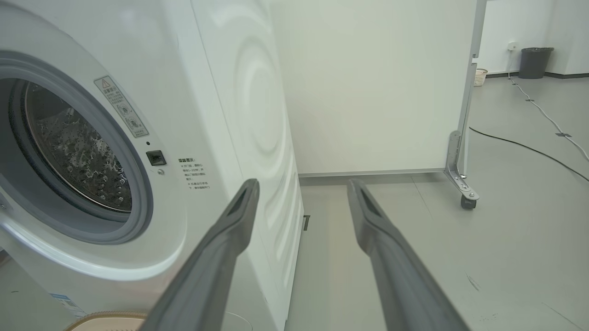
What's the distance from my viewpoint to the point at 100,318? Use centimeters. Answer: 48.1 cm.
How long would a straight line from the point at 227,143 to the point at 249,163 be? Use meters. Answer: 0.075 m.
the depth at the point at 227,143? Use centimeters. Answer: 30.5 cm.
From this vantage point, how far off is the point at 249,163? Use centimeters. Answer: 37.5 cm.
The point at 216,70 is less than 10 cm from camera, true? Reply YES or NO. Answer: NO.
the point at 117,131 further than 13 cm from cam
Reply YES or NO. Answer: YES.
